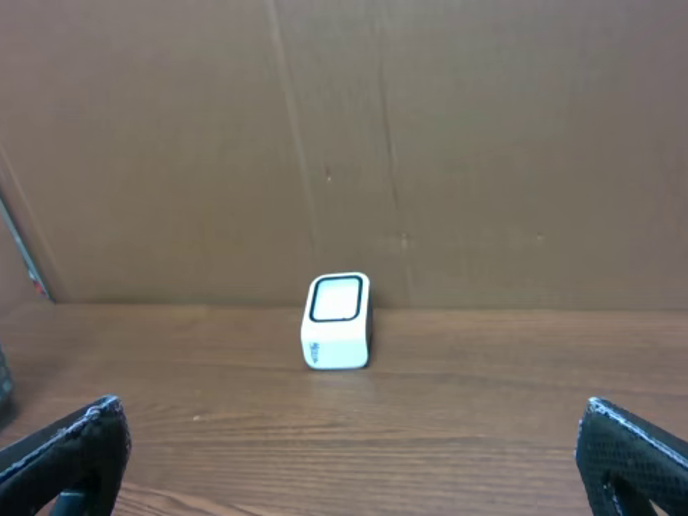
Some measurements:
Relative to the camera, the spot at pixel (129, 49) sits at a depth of 721 millimetres.
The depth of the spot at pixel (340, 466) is 488 millimetres.
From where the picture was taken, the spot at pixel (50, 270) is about 1009 millimetres away.
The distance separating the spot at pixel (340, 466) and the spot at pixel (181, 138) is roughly 561 millimetres.
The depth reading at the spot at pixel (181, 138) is 760 millimetres.
